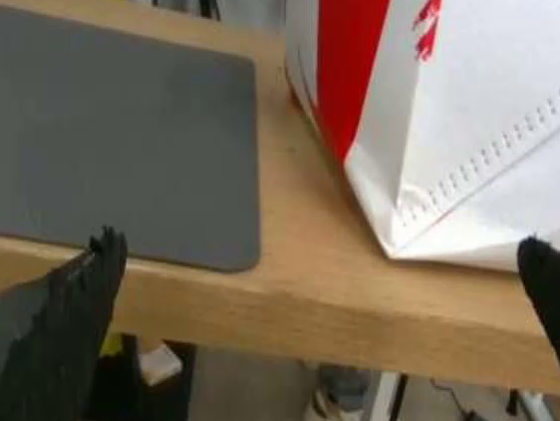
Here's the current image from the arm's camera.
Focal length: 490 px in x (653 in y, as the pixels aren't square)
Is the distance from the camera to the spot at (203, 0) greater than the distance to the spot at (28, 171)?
yes

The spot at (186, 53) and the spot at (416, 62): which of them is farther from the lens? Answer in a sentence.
The spot at (186, 53), it's more distant.

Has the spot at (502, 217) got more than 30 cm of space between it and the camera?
no

